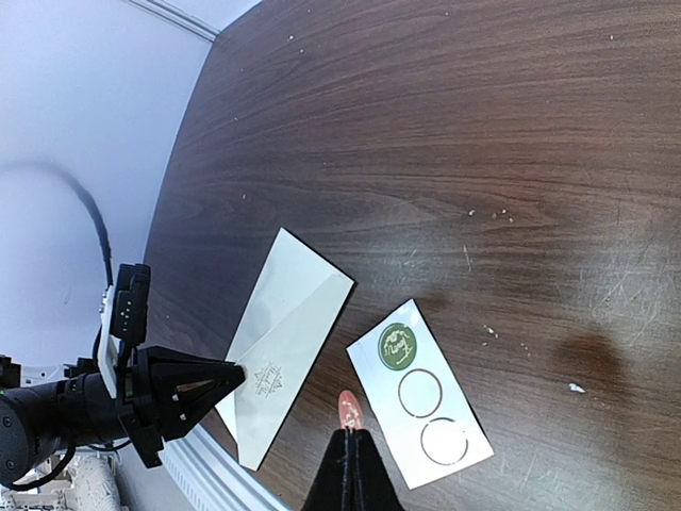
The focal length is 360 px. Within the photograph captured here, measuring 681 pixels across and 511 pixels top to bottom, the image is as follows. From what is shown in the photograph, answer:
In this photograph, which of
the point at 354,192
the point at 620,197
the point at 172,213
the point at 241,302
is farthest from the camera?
the point at 172,213

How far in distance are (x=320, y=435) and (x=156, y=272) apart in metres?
0.462

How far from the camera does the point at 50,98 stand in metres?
0.511

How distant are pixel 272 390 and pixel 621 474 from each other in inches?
11.14

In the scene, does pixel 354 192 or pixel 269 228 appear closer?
pixel 354 192

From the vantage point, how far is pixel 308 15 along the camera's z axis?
425 mm

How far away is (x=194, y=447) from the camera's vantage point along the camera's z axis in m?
0.394

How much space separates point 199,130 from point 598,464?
68.1 centimetres

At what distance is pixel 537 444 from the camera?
6.36 inches

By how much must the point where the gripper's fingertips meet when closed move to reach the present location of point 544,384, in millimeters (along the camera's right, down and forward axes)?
(107, 18, 77)

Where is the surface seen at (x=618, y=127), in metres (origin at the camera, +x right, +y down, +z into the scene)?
(0.161, -0.074, 0.161)

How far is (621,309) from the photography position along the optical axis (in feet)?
0.488

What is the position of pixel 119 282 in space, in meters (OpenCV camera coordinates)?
(-0.152, 0.020, 0.209)

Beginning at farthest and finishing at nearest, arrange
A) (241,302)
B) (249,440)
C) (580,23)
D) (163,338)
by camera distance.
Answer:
(163,338), (241,302), (249,440), (580,23)

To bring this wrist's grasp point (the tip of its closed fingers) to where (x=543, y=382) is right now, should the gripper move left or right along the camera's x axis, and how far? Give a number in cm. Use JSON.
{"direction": "right", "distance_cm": 10.7}

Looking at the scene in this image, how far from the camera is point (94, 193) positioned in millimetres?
609

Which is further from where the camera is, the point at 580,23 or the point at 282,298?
the point at 282,298

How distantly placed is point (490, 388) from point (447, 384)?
2.8 cm

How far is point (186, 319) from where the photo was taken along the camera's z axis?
0.461 m

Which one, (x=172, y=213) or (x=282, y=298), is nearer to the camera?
(x=282, y=298)

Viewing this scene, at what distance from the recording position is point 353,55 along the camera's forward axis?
0.336 metres

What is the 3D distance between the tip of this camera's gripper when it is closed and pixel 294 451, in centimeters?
22.8

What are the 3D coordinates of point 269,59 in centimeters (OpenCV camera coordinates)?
(-11.0, -28.2, 46.5)

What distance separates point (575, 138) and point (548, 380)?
0.466 ft

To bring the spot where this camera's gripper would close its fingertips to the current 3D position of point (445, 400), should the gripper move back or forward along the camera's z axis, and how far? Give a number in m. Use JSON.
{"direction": "forward", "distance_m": 0.114}

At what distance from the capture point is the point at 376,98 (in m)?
0.300

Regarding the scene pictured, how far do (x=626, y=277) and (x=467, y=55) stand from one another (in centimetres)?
19.8
